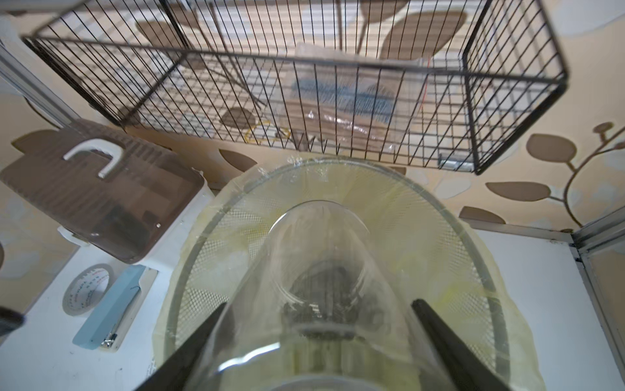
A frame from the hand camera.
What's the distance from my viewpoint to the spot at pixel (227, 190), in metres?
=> 0.250 metres.
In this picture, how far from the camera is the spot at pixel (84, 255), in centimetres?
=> 53.5 centimetres.
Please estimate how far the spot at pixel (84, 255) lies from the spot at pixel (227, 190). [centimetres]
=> 56.9 centimetres.
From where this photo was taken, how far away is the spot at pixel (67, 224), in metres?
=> 0.351 metres.
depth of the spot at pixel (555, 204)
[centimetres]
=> 40.5 centimetres.
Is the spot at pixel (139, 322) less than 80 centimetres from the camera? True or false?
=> True.
